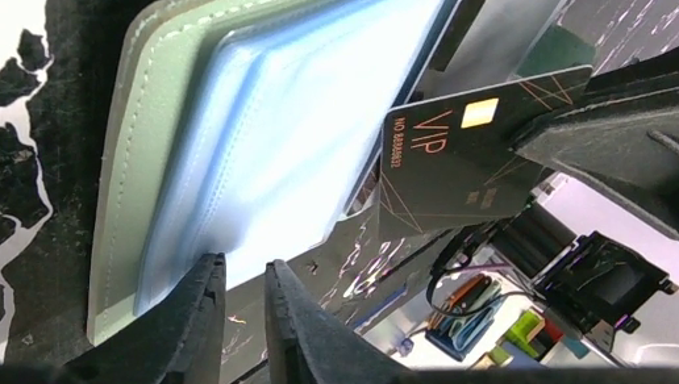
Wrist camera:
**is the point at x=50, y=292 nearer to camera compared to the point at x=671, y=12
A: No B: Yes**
B

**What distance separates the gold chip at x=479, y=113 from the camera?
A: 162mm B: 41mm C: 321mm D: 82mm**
A

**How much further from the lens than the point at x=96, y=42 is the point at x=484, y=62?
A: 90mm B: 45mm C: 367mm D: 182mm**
A

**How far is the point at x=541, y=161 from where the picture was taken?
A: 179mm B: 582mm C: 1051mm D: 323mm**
A

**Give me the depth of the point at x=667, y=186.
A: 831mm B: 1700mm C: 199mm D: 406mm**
C

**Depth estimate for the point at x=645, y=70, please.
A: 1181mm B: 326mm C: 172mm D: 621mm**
C

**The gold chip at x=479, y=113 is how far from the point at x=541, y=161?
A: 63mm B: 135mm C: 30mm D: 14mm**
C

